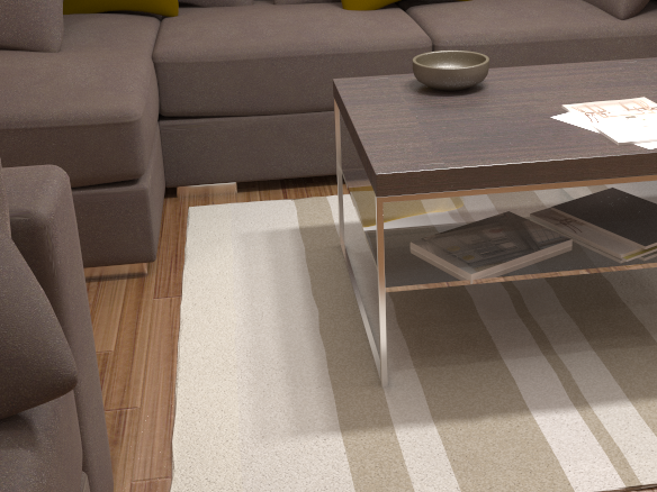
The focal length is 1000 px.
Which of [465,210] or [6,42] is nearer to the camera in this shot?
[465,210]

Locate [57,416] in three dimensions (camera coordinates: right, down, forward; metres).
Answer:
(-0.39, 0.24, 1.47)

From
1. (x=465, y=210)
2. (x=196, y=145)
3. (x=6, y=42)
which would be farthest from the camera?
(x=196, y=145)

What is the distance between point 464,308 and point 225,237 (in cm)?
92

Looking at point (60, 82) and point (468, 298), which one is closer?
point (468, 298)

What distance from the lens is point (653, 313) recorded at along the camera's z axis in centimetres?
270

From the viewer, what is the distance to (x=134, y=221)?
2.99m

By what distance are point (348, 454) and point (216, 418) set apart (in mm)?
343

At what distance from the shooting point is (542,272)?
2376mm

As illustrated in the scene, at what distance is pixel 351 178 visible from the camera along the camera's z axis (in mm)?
3025

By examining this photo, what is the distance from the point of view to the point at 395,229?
8.69 feet

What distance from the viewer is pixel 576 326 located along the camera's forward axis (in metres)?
2.66

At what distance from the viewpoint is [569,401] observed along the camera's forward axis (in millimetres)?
2344

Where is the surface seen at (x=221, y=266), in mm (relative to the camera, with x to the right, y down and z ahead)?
(-331, 63, 3107)

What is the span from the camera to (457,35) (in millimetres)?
3540

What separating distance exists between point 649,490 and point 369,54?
1.94 meters

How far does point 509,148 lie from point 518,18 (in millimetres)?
1509

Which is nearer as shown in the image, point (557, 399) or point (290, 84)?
point (557, 399)

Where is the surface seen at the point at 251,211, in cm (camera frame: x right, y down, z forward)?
(-27, -12, 352)

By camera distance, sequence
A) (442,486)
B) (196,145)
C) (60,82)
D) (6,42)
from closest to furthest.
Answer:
(442,486), (60,82), (6,42), (196,145)

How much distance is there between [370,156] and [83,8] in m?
2.14

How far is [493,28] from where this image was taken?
3.59 meters

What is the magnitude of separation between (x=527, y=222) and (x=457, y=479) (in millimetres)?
789
